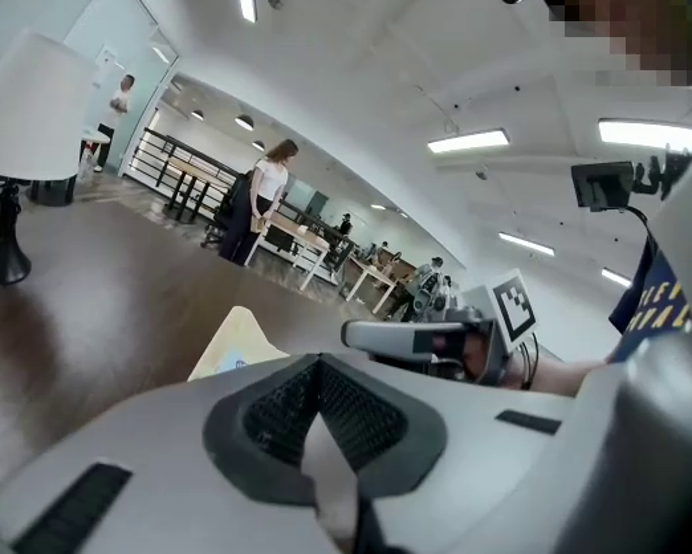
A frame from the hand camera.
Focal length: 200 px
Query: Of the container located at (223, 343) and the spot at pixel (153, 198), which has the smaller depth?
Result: The container located at (223, 343) is closer to the camera.
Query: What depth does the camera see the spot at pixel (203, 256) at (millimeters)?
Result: Around 598 mm.
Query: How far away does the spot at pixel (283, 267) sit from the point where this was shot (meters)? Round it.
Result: Approximately 3.36 m.
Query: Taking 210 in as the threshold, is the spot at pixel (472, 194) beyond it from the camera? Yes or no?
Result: no
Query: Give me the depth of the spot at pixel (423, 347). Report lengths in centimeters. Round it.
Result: 16 cm from the camera.
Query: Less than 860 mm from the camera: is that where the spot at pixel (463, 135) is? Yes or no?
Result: no
